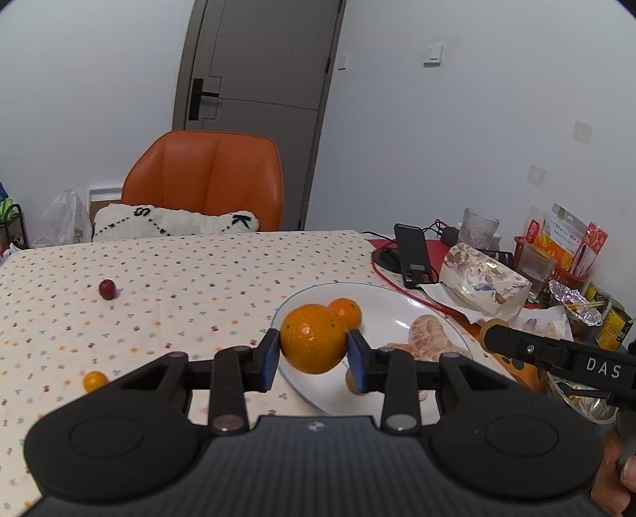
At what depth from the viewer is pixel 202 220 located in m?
0.70

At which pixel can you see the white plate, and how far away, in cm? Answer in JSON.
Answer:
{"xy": [389, 306], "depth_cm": 34.4}

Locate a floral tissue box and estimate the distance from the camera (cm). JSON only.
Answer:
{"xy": [482, 278], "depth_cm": 38.0}

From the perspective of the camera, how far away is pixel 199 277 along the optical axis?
1.236 feet

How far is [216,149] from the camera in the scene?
29.65 inches

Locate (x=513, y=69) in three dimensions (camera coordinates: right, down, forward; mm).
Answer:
(608, -602, 602)

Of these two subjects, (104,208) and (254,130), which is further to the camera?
(254,130)

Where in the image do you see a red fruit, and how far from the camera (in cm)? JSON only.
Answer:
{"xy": [107, 288], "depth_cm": 29.1}

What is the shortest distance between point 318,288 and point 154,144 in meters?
0.70

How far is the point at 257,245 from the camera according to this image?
19.41 inches

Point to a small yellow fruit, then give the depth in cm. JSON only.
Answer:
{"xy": [94, 381], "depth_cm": 17.9}

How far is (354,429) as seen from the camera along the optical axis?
0.06 m

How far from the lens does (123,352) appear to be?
236 mm

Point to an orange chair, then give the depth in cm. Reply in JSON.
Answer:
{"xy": [206, 183], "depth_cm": 76.6}

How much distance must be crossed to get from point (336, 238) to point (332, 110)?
129.8 centimetres

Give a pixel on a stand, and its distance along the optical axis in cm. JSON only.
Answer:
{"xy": [386, 261], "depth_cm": 51.5}

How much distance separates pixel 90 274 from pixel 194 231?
14.62 inches

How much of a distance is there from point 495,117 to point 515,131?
8.9 cm

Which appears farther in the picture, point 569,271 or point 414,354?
point 569,271

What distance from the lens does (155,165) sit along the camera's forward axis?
702mm

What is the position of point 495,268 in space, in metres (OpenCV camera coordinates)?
(0.262, 0.003, 0.375)

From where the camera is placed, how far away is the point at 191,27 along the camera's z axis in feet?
3.47

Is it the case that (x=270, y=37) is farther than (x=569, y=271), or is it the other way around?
(x=270, y=37)
